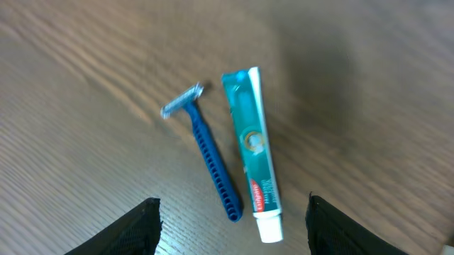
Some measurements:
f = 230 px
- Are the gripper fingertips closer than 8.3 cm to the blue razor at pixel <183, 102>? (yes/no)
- no
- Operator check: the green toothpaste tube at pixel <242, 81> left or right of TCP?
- right
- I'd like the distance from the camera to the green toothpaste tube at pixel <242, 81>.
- 20.5 cm
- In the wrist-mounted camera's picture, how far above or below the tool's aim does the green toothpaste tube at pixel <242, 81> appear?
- up 2.0 cm
